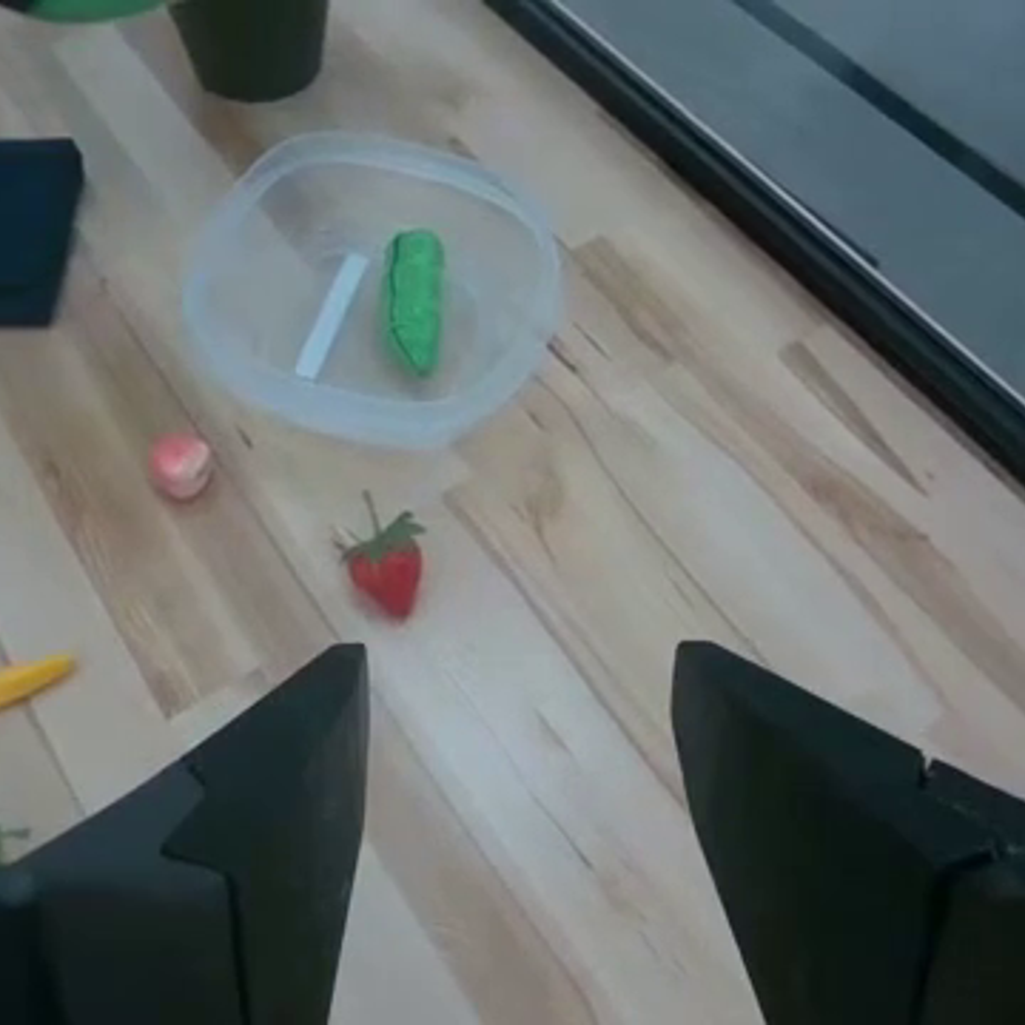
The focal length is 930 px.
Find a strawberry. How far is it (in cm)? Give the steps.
Location: (385, 556)
Edges: (368, 596), (407, 513)
Span in the image = sqrt((407 - 368)^2 + (596 - 513)^2) = 92 px
Actual span: about 4.2 cm
Distance from the camera = focal length * actual span / span in the image = 930 * 4.2 / 92 = 42.5 cm
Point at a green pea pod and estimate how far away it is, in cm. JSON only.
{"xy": [417, 251], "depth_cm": 47.1}
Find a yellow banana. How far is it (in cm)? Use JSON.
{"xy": [12, 684], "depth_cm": 38.0}
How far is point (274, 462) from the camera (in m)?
0.446
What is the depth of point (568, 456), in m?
0.455
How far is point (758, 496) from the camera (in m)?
0.448
